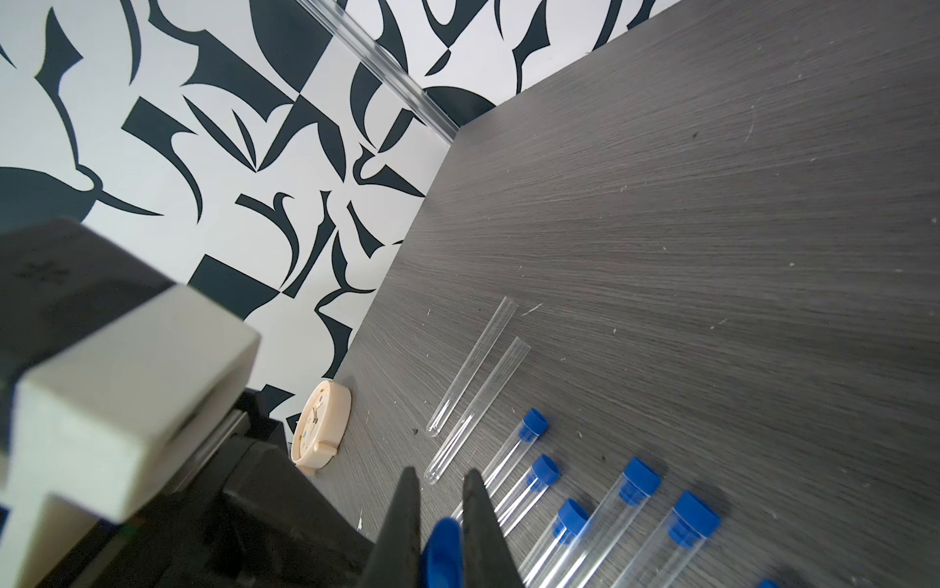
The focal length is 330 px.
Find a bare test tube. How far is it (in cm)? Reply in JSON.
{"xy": [507, 307], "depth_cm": 34.1}
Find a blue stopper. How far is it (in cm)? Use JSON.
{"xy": [442, 556], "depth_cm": 6.2}
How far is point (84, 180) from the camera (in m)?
0.500
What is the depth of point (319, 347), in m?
0.693
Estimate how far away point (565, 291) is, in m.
0.288
